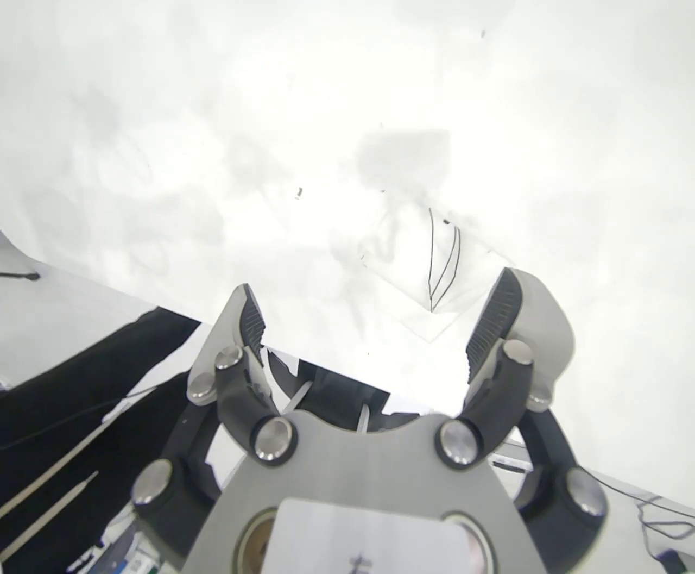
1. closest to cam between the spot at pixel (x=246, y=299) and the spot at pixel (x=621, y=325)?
That would be the spot at pixel (x=246, y=299).
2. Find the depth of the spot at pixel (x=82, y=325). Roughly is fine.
Its depth is about 174 cm.
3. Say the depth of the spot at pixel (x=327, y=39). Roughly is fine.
17 cm from the camera.
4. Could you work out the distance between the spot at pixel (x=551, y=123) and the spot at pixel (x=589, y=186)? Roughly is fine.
That's roughly 5 cm.
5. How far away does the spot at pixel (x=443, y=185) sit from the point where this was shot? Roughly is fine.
It's 19 cm away.
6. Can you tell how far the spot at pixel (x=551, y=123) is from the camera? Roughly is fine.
It's about 16 cm away.
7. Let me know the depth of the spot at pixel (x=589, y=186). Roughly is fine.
Approximately 16 cm.
